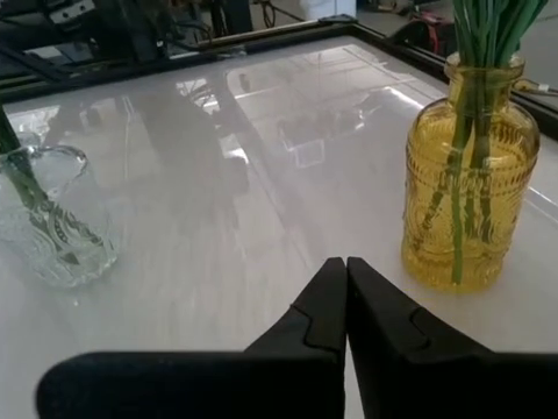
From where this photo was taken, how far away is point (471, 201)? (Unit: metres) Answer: 0.184 metres
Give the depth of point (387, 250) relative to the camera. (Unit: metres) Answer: 0.255 metres
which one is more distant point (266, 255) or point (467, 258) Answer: point (266, 255)
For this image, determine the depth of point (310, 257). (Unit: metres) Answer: 0.262 metres
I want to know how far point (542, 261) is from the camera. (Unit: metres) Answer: 0.227 metres
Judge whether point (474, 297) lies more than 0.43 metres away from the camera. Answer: no
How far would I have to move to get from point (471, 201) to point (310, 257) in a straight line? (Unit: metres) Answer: 0.115 metres
